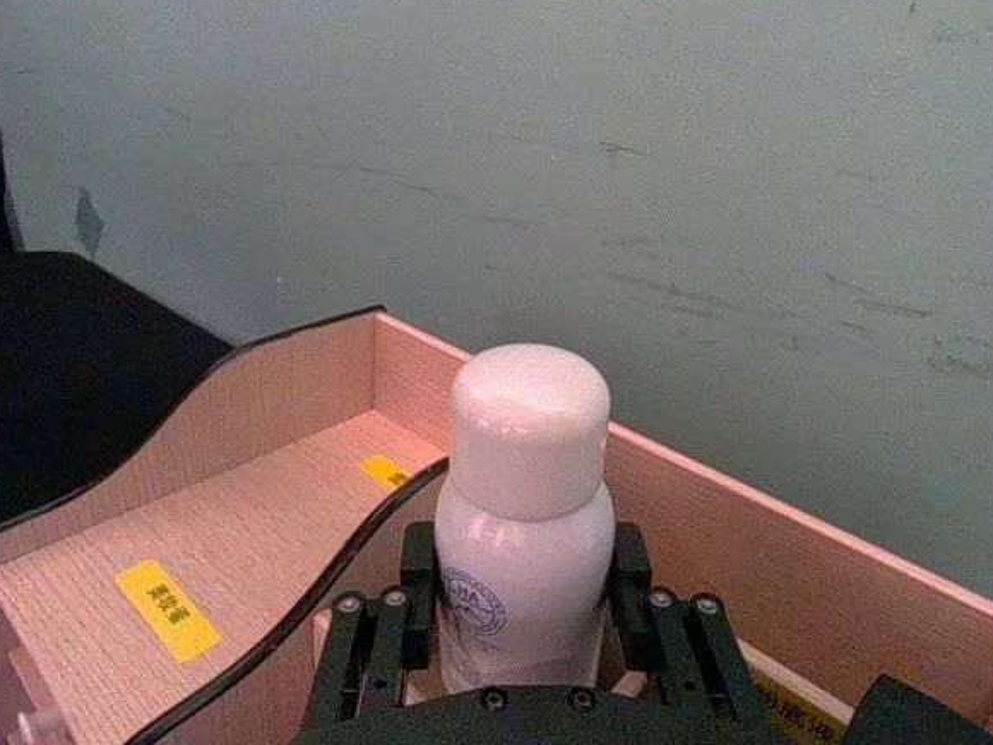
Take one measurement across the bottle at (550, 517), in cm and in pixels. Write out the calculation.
Real size ≈ 3.8 cm
Opposite edges: (435, 519), (613, 516)
Size in pixels = sqrt((613 - 435)^2 + (519 - 516)^2) = 178 px
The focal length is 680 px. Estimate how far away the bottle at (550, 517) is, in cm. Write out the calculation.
Depth = focal length * real size / size in pixels = 680 * 3.8 / 178 = 14.5 cm
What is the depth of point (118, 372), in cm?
53.1
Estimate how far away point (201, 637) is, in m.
0.21
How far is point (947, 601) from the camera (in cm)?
18.4
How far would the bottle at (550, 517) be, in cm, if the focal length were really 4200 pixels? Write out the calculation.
Depth = focal length * real size / size in pixels = 4200 * 3.8 / 178 = 89.7 cm
